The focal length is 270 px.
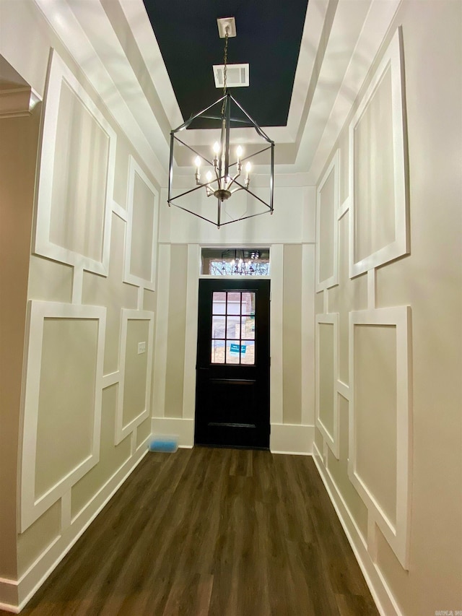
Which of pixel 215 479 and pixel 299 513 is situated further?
pixel 215 479

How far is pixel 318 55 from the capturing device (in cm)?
190

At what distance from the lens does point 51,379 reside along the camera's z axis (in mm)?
1577

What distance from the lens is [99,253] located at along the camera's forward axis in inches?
81.4

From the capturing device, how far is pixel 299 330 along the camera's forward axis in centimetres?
317

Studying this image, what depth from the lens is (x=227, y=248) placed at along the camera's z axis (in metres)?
3.36

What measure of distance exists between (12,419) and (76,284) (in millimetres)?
815

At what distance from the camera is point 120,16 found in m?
1.68

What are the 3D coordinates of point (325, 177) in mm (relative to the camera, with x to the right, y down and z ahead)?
(957, -1327, 2781)

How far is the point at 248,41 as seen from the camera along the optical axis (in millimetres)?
1904

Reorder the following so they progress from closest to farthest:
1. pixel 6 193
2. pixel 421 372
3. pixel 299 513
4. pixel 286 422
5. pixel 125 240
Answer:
pixel 421 372
pixel 6 193
pixel 299 513
pixel 125 240
pixel 286 422

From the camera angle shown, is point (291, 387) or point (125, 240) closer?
point (125, 240)

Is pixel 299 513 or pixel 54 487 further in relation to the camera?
pixel 299 513

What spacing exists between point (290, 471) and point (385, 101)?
9.77ft

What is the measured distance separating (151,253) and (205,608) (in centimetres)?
286

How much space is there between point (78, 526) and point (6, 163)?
2.25m

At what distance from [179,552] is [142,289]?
214cm

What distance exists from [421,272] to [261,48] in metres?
1.97

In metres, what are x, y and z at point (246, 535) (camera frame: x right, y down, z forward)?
(0.11, 1.55, 1.87)

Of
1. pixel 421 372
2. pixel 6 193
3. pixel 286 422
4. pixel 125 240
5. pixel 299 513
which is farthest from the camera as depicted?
pixel 286 422

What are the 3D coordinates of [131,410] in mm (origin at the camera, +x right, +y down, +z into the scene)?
(-967, 991, 2648)

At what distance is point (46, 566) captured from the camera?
1531 millimetres

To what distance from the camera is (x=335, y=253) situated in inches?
93.4
